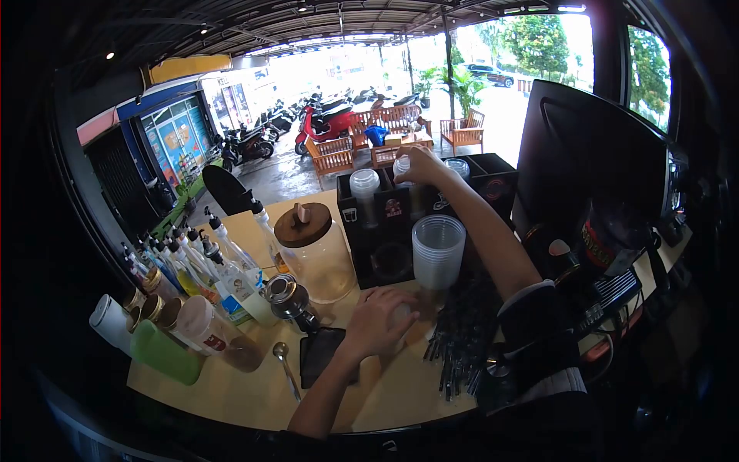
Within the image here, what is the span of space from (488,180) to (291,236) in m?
0.424

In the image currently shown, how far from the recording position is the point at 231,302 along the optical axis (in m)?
0.507

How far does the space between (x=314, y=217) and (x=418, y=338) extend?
1.095 feet

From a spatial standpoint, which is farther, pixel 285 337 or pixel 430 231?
pixel 285 337

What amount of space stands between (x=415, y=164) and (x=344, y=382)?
0.373 meters

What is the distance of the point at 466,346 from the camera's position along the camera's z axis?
0.408 metres

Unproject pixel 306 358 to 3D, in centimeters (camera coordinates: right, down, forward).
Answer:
(-14.6, 25.9, 45.0)

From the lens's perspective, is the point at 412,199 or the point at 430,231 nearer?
the point at 430,231

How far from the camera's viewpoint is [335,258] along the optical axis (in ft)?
2.128

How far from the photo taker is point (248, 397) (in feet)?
1.267

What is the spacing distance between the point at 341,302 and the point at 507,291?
399mm

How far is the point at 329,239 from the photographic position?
0.675 m

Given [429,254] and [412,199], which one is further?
[412,199]

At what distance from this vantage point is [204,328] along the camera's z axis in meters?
0.315

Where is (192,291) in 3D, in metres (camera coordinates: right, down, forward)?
(-0.566, 0.167, 0.563)

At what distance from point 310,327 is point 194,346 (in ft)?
1.057

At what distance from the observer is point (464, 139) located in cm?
384.9

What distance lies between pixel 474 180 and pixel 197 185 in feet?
20.240

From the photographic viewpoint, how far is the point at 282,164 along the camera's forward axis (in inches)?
195.78

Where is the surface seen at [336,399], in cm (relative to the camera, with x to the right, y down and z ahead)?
(-5.8, 24.6, 29.7)

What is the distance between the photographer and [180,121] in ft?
16.770
